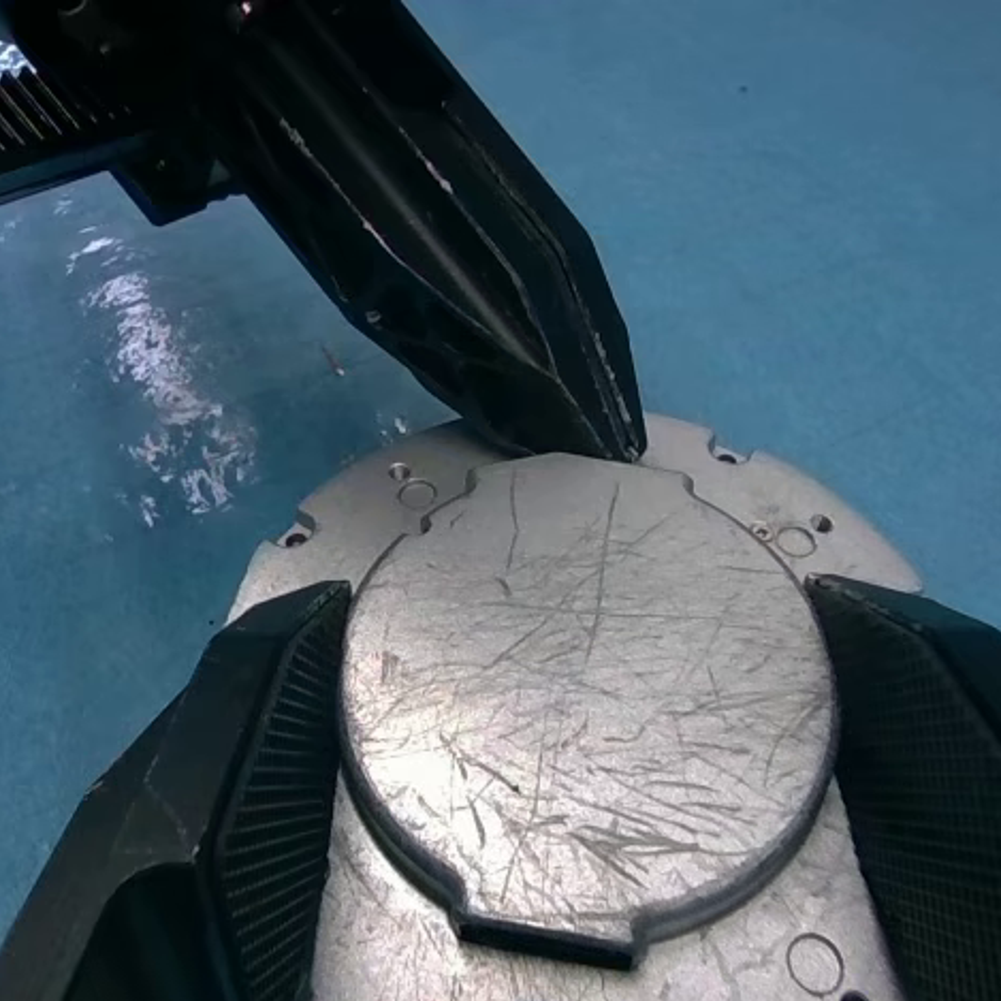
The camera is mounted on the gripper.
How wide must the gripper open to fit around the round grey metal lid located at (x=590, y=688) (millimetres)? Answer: The round grey metal lid located at (x=590, y=688): about 53 millimetres.
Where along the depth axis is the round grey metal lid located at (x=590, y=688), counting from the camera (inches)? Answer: Looks like 3.5 inches.
